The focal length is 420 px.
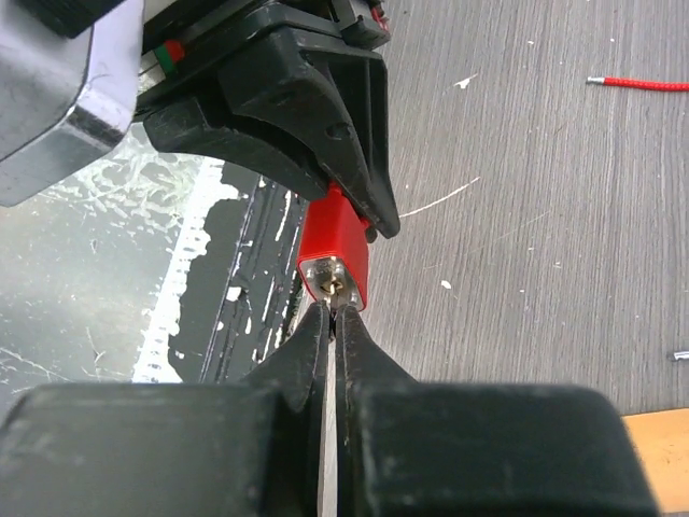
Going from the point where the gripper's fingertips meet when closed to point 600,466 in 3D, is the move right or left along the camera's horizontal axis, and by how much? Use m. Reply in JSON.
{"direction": "right", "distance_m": 0.021}

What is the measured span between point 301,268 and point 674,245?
306 mm

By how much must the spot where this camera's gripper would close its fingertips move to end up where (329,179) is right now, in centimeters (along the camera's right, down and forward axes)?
(-0.1, -5.1, 1.9)

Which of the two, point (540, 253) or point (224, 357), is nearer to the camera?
point (540, 253)

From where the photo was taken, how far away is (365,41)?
0.494 ft

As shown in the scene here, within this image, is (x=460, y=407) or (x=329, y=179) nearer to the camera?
(x=460, y=407)

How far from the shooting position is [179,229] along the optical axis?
1.339 ft

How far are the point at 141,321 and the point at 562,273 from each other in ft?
1.188

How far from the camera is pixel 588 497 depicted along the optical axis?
0.029m

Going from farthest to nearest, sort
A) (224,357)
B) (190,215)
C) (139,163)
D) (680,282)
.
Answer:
(139,163) > (190,215) > (224,357) > (680,282)

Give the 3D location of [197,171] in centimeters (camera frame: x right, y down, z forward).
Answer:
(-14.1, -9.2, 42.2)

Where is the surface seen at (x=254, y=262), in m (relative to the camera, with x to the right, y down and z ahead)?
(-0.076, -0.001, 0.381)

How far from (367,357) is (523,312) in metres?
0.259

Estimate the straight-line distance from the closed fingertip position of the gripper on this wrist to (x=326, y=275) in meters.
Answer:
0.016

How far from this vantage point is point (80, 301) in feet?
1.349

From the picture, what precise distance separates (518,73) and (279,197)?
0.242 metres

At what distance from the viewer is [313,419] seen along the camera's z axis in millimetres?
61

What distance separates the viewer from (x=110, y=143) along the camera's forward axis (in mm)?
74

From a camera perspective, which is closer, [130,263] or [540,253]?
[540,253]

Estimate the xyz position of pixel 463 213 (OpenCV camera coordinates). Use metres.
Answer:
(0.103, -0.041, 0.350)

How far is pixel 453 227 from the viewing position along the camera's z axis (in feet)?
1.144

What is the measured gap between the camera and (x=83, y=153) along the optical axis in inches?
2.98

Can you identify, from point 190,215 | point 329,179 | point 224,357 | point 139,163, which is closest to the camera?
point 329,179

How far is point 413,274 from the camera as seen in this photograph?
1.134ft

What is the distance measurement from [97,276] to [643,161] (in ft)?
1.620

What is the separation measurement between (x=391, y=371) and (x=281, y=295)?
28.6cm

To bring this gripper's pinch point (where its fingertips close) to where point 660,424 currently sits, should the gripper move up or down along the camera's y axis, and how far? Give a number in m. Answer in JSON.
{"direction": "down", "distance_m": 0.085}
